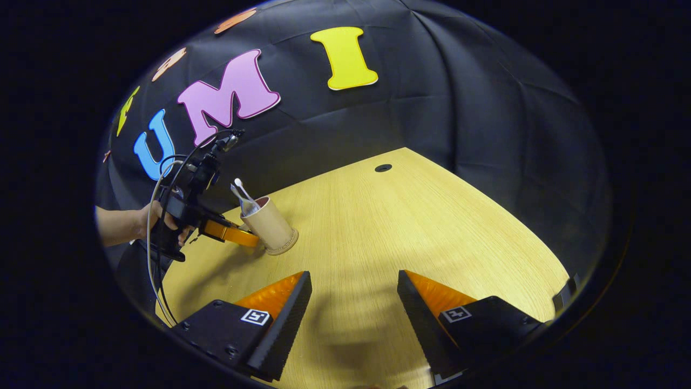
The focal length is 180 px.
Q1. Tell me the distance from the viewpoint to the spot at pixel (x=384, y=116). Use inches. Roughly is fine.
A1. That's 20 in.

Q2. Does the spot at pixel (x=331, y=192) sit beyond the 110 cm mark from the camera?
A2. No.

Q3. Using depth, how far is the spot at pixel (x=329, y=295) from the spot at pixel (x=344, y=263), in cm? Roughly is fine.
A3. approx 6 cm

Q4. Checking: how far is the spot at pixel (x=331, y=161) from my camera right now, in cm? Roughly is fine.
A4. The depth is 61 cm.

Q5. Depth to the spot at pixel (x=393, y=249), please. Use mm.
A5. Roughly 242 mm from the viewpoint.

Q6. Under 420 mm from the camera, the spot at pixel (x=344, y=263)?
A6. Yes.

